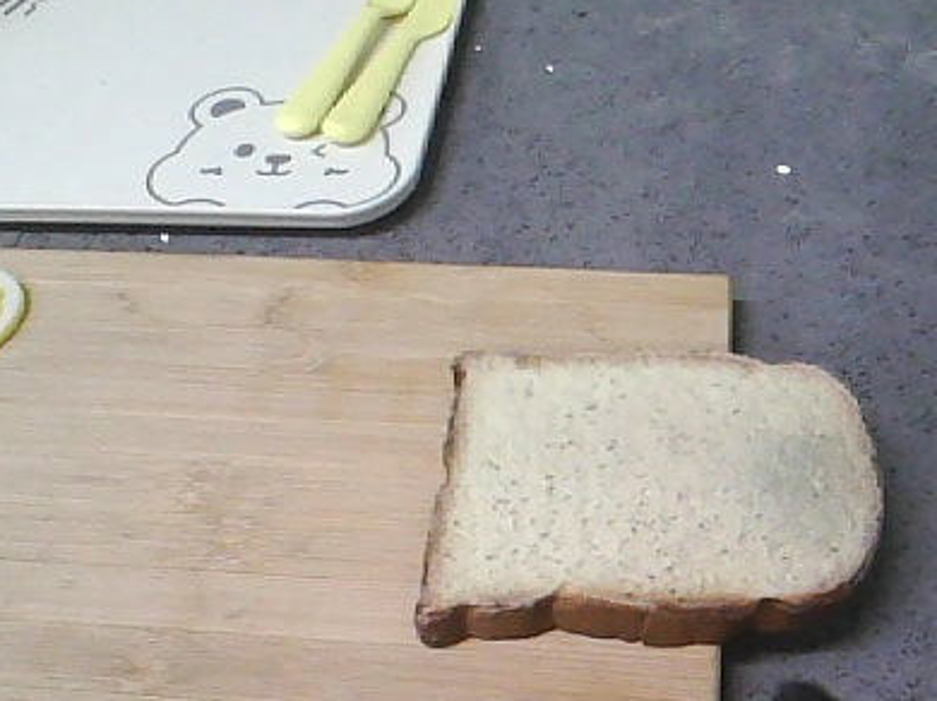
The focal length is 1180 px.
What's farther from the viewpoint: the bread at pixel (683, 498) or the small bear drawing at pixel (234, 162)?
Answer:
small bear drawing
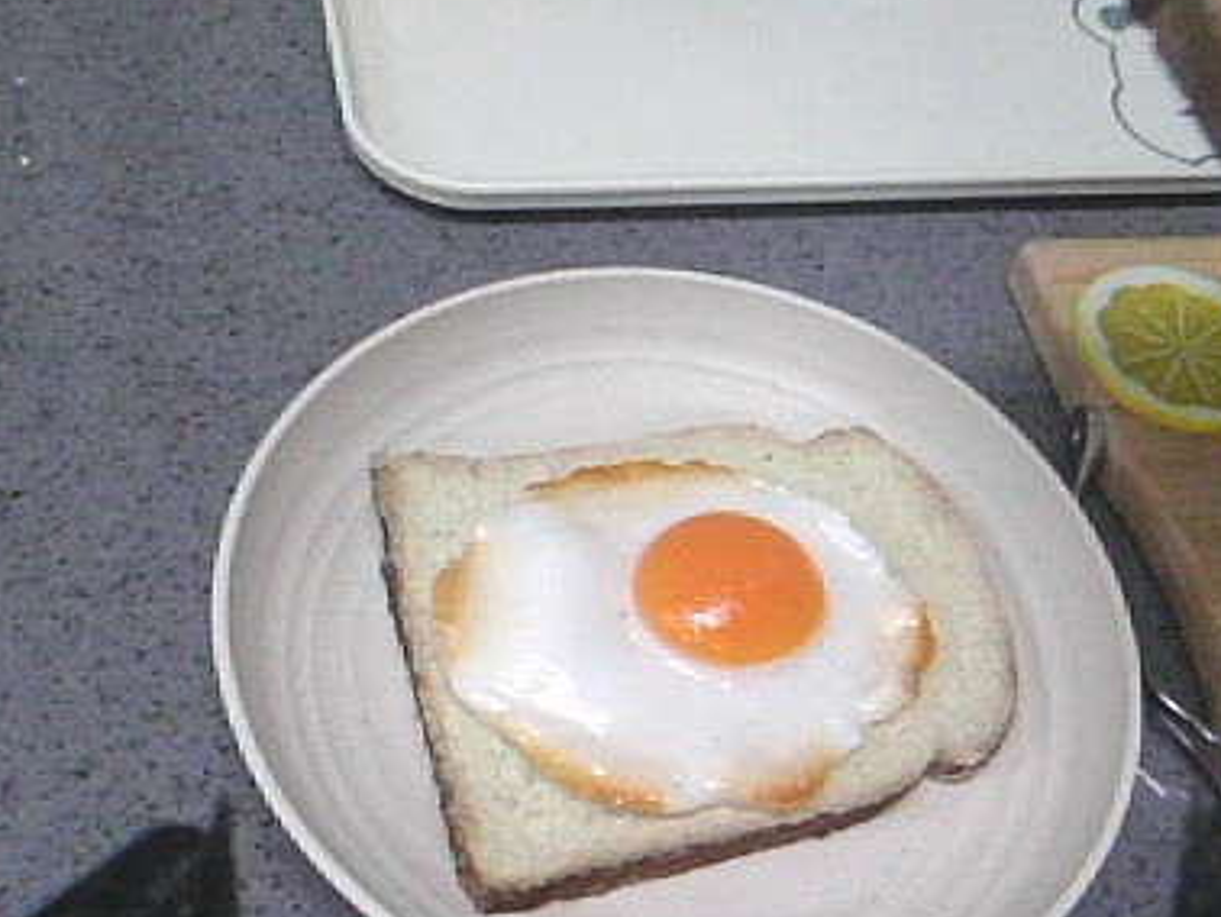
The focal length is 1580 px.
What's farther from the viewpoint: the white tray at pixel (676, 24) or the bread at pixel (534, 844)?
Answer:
white tray
